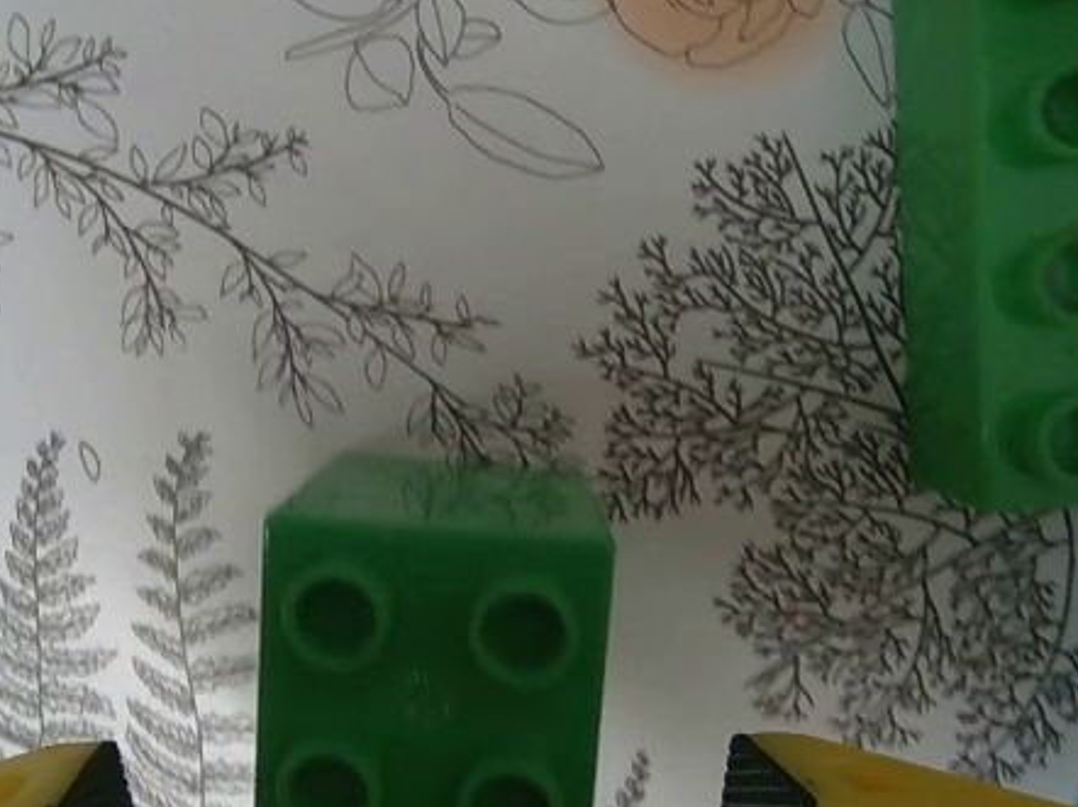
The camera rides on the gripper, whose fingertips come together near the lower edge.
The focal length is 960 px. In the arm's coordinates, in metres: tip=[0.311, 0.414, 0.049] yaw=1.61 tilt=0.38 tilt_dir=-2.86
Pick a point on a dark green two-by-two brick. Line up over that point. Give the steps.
Dark green two-by-two brick: pixel (435, 666)
Where the gripper would land: (429, 783)
Error right in the image ~ 0.002 m
Error up in the image ~ 0.014 m
Image right, in the arm's axes = (cos(yaw), sin(yaw)) = (cos(1.61), sin(1.61)) = (-0.039, 0.999)
Image up, in the arm's axes = (-sin(yaw), cos(yaw)) = (-0.999, -0.039)
Move = error right * image right + error up * image up = 0.002 * (-0.039, 0.999) + 0.014 * (-0.999, -0.039) = (-0.014, 0.001) m
New position = tip + move = (0.311, 0.414) + (-0.014, 0.001) = (0.297, 0.415) m
Distance to move = sqrt((-0.014)**2 + 0.001**2) = 0.014 m
Already lined up (within 0.02 m)? 0.014 < 0.02, so yes
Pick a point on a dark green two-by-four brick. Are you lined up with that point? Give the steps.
Dark green two-by-four brick: pixel (1059, 203)
Where the gripper would land: (429, 783)
Error right in the image ~ 0.063 m
Error up in the image ~ 0.056 m
Image right, in the arm's axes = (cos(yaw), sin(yaw)) = (cos(1.61), sin(1.61)) = (-0.039, 0.999)
Image up, in the arm's axes = (-sin(yaw), cos(yaw)) = (-0.999, -0.039)
Move = error right * image right + error up * image up = 0.063 * (-0.039, 0.999) + 0.056 * (-0.999, -0.039) = (-0.058, 0.061) m
New position = tip + move = (0.311, 0.414) + (-0.058, 0.061) = (0.253, 0.475) m
Distance to move = sqrt((-0.058)**2 + 0.061**2) = 0.084 m
Lined up (within 0.02 m)? 0.084 >= 0.02, so no
